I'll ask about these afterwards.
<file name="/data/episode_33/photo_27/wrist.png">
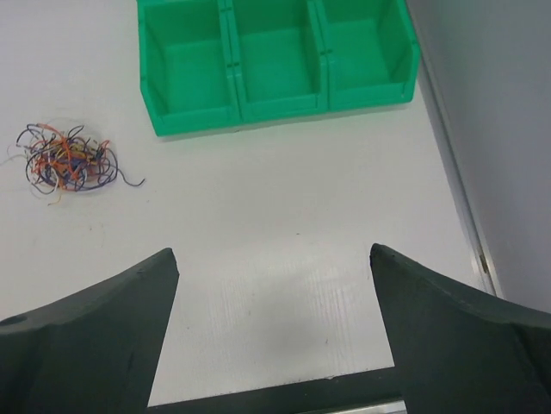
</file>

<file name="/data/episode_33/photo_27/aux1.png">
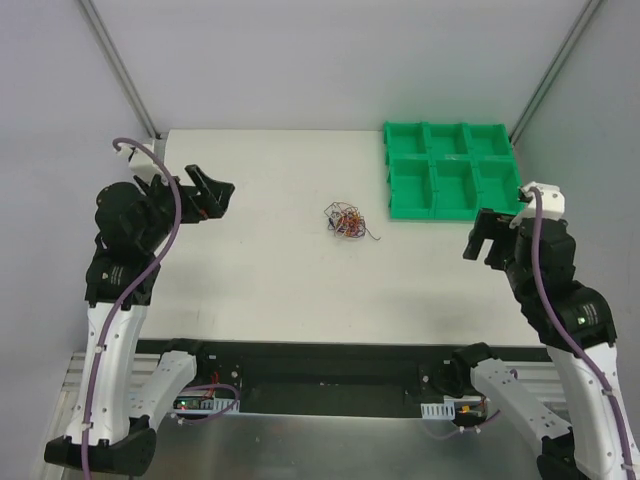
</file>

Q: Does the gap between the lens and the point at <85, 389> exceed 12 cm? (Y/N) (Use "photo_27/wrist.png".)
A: N
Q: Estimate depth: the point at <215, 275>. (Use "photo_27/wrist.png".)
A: 43.7 cm
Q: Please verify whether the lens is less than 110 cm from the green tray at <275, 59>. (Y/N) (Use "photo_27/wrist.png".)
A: Y
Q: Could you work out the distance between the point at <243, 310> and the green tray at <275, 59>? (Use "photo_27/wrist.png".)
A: 36.8 cm
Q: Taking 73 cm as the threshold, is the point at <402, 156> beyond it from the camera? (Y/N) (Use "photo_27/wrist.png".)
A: N
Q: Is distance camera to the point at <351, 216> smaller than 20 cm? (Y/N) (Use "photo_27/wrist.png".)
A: N
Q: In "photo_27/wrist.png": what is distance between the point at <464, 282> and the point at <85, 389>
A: 45.8 cm
